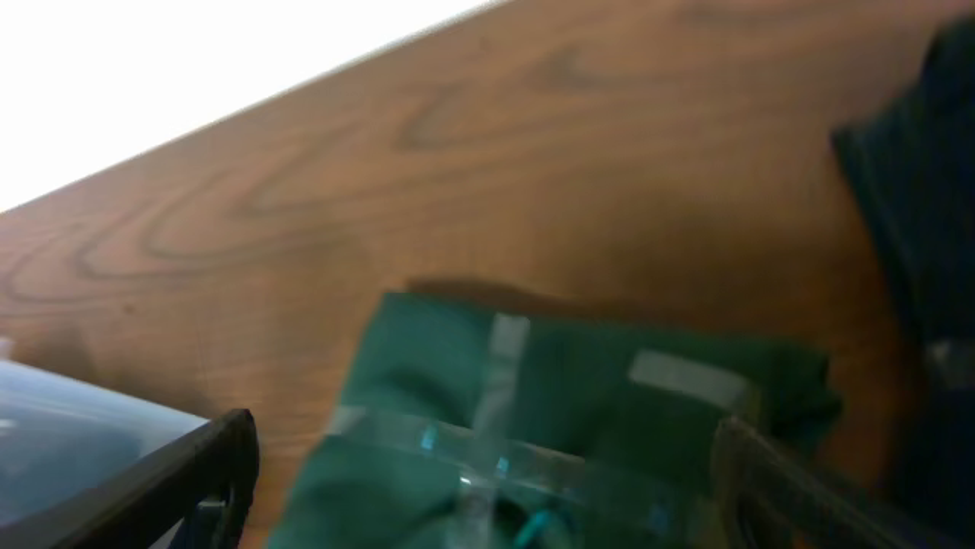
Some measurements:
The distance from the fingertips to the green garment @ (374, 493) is 3.4 in.
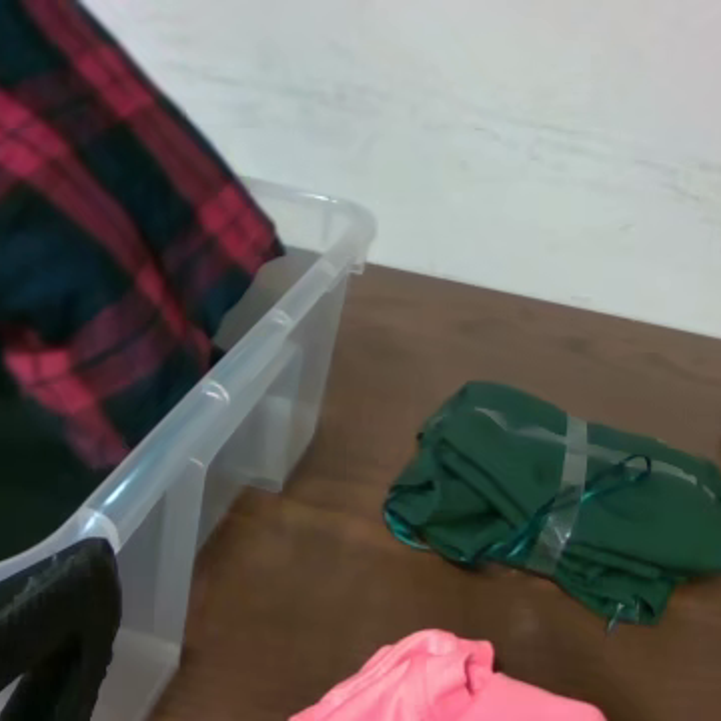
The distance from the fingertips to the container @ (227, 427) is 4.8 in.
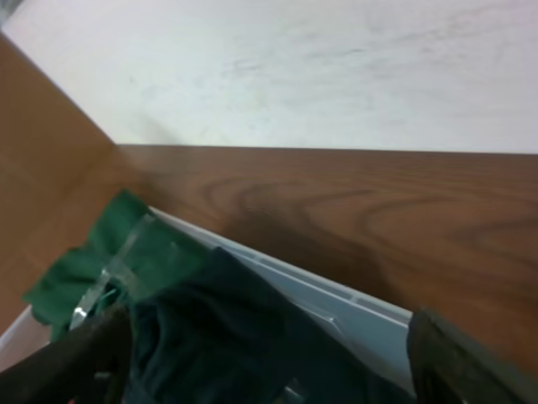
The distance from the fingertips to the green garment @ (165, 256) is 8.7 in.
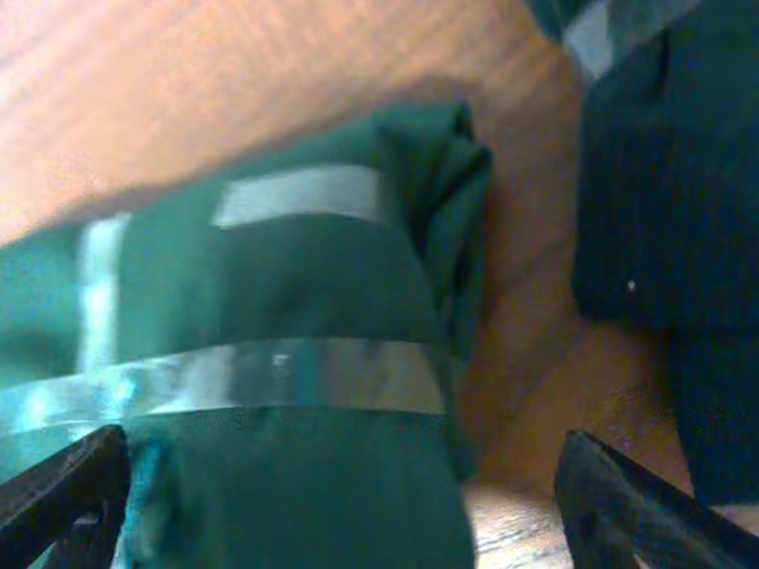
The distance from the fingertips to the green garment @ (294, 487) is 0.5 in.
